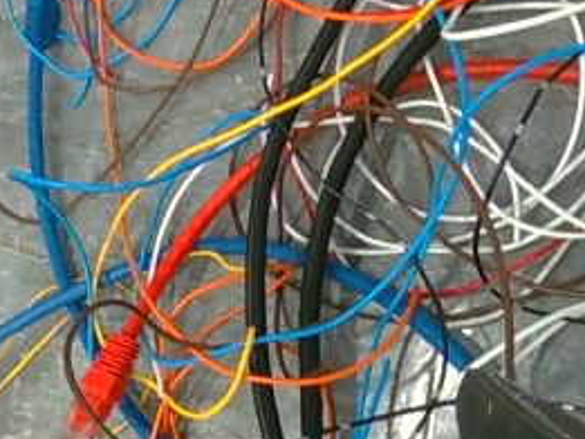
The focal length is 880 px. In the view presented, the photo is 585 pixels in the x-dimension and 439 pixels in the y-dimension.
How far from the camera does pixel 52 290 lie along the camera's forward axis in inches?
13.76

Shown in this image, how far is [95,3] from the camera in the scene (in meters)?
0.368

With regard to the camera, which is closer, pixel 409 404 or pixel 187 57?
pixel 409 404

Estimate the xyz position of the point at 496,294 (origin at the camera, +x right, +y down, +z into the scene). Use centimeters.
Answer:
(5.9, 2.2, 25.9)

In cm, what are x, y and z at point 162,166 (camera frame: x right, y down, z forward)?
(-4.9, -2.0, 32.8)

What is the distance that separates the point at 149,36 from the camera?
351 mm

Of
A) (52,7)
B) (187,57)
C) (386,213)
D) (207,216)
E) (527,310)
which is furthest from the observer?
(52,7)

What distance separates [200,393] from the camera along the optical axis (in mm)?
306

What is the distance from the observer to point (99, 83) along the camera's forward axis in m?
0.359

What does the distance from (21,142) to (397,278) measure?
188 mm

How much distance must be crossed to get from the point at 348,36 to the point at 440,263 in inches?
3.27

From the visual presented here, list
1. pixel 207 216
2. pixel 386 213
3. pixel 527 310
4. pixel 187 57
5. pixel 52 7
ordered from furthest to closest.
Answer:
pixel 52 7
pixel 187 57
pixel 207 216
pixel 386 213
pixel 527 310

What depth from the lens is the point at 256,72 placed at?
0.322m

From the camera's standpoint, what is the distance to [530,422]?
119 mm

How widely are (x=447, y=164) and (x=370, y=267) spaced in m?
0.040

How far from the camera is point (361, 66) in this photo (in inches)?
11.57

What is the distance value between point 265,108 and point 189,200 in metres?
0.043

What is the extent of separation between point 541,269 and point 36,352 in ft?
0.655

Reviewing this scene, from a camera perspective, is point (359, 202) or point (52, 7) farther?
point (52, 7)

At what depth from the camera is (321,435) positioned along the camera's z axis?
26.9 cm

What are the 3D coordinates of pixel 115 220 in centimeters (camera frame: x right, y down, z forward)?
(-6.6, 0.1, 32.4)

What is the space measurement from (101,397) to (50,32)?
0.550 feet
